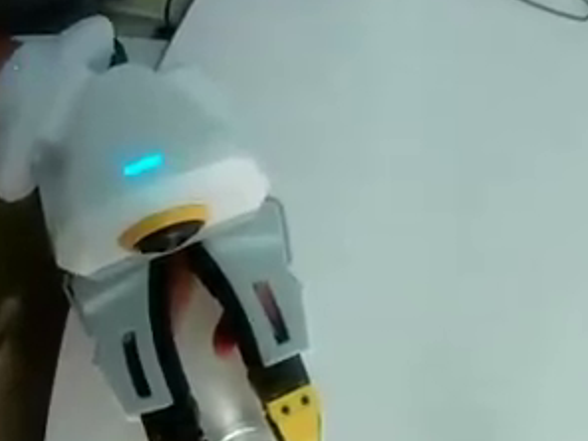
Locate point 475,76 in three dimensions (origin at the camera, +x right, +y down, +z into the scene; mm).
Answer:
(151, -130, 322)

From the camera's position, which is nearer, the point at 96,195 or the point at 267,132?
the point at 96,195

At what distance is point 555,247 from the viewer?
28.3 centimetres

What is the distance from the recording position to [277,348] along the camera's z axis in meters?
0.16

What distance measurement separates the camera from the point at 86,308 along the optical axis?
0.495 feet

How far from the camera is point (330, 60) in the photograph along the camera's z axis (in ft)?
0.96

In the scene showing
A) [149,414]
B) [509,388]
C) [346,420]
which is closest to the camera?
[149,414]

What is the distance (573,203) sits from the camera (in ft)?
0.99

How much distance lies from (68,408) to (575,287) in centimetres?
36.2

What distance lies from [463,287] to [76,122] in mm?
236

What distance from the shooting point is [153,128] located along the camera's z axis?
0.337 feet

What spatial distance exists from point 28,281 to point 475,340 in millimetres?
296

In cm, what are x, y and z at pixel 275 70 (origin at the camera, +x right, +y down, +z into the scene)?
(-1.2, -10.5, 28.0)

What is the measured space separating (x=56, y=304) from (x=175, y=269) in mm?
135

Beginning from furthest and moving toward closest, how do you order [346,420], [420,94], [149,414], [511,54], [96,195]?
1. [511,54]
2. [420,94]
3. [346,420]
4. [149,414]
5. [96,195]

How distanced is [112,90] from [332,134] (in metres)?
0.18

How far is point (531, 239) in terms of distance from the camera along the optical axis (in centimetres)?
27.9

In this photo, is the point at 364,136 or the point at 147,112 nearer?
the point at 147,112

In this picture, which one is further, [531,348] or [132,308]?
[531,348]

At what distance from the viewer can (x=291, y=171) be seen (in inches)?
10.04

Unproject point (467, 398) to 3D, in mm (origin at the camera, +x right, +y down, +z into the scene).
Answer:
(110, 106, 230)

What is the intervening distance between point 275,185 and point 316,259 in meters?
0.05

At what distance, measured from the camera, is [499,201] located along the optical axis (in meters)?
0.28
